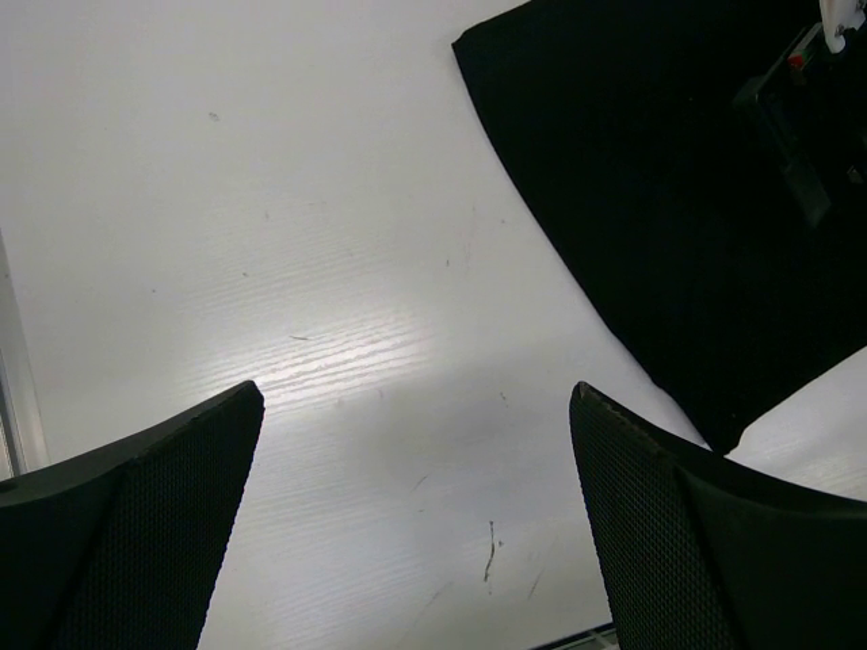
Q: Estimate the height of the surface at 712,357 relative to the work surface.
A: 0.0 inches
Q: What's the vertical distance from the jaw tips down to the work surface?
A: 8.6 inches
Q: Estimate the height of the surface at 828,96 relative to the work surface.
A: 4.3 inches
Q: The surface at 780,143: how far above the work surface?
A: 3.8 inches
